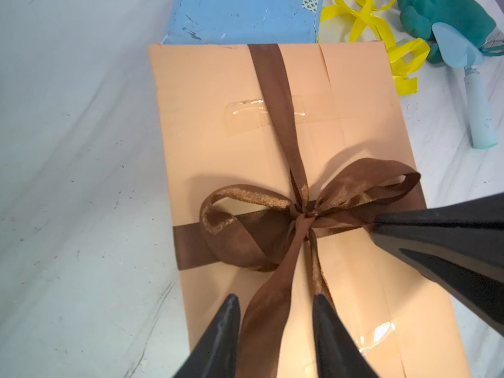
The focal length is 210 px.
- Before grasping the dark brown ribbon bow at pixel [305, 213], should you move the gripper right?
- Yes.
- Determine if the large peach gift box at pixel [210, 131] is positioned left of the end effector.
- Yes.
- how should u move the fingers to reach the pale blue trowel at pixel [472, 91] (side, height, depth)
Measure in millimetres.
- About 281 mm right, 65 mm up and 269 mm forward.
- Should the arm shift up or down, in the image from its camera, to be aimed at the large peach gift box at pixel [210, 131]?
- Looks like up.
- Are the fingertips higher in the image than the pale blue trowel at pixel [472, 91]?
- No.
